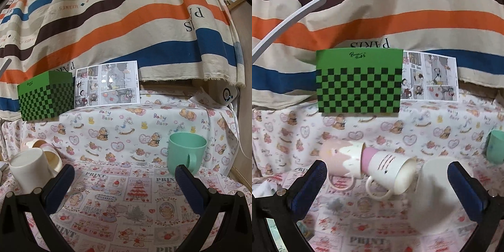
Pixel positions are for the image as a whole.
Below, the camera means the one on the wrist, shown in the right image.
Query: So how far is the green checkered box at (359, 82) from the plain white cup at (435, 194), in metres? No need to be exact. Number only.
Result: 0.23
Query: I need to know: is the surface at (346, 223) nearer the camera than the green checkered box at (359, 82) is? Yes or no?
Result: Yes
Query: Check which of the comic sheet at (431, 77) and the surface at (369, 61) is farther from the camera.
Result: comic sheet at (431, 77)
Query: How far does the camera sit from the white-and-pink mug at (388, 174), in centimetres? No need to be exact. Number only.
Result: 24
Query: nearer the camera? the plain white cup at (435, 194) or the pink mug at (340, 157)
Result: plain white cup
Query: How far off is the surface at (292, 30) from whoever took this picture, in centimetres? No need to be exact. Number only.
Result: 25
